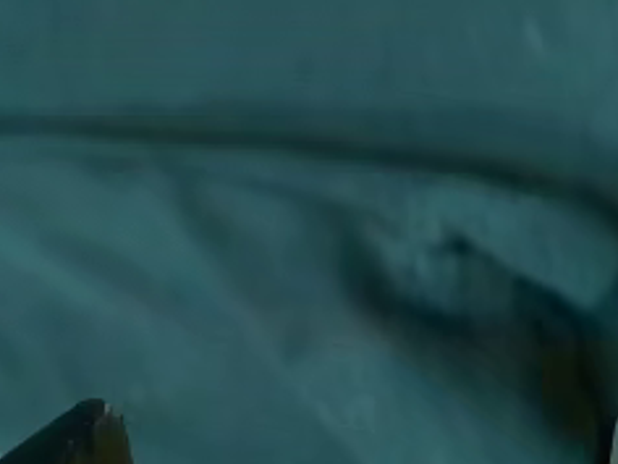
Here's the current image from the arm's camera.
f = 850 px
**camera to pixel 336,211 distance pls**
around 22.1 cm

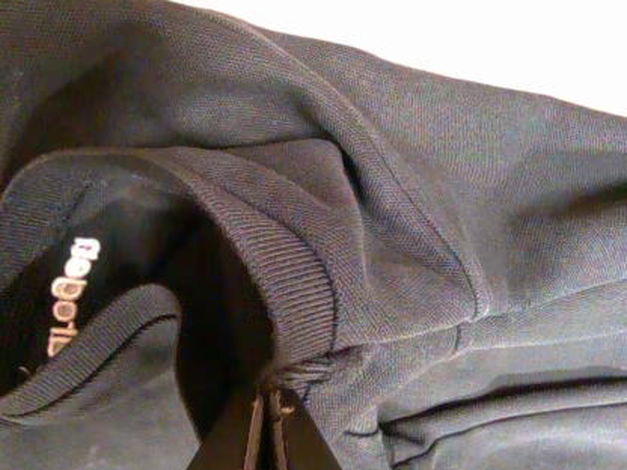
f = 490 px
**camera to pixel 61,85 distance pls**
around 12.6 cm

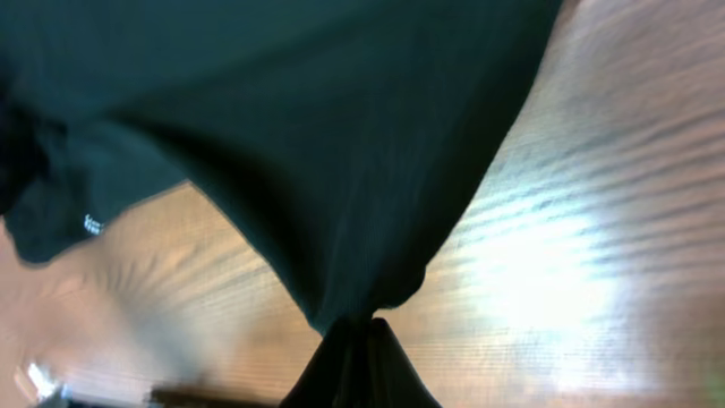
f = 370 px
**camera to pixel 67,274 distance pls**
around 48.0 cm

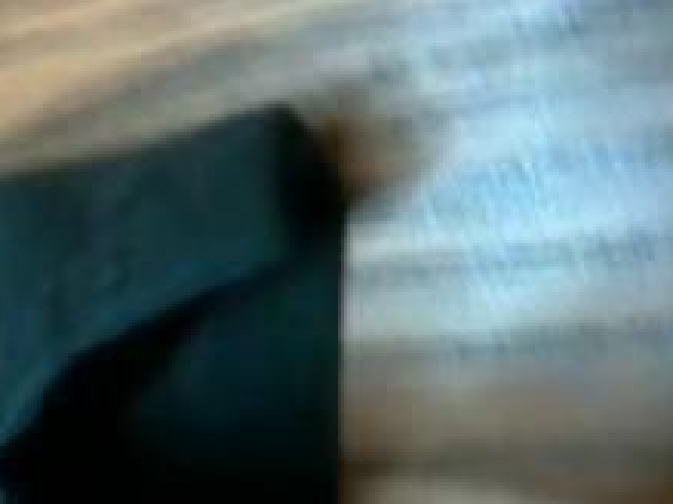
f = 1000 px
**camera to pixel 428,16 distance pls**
around 10.4 cm

